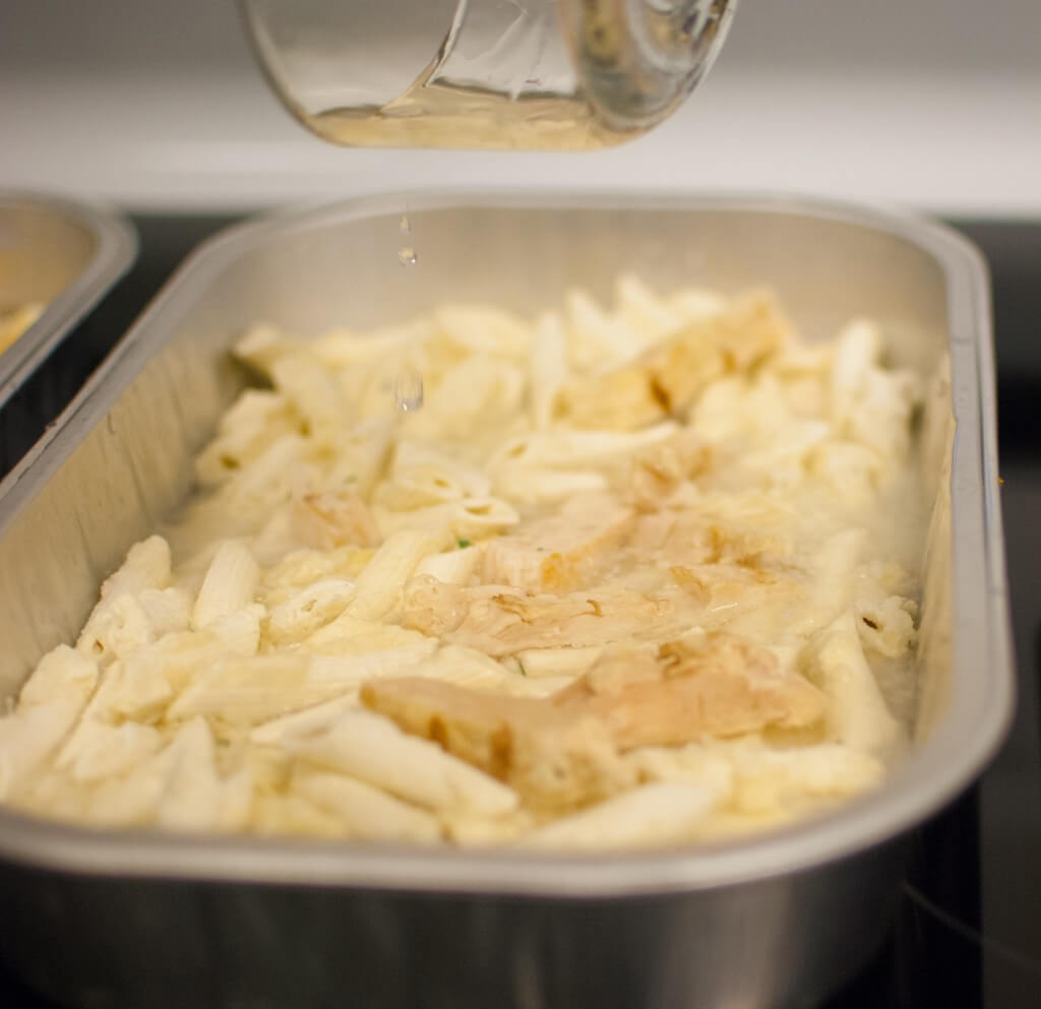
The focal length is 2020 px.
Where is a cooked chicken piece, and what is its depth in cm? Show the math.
Location: (602, 715)
Opposite edges: (364, 703), (817, 691)
Apparent size = sqrt((817 - 364)^2 + (703 - 691)^2) = 453 px
True size: about 8.0 cm
Depth = focal length * true size / apparent size = 2020 * 8.0 / 453 = 35.7 cm
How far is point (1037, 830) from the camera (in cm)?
37.3
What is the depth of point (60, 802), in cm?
35.3
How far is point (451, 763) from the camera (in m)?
0.34
